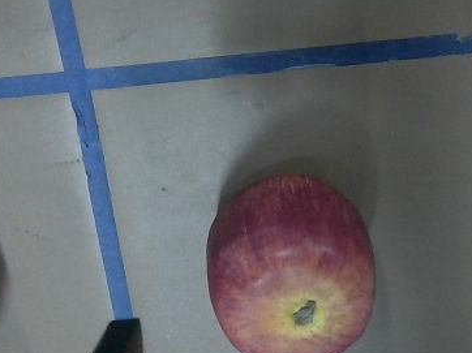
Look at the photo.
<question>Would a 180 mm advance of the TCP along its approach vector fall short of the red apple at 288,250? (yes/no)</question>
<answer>no</answer>
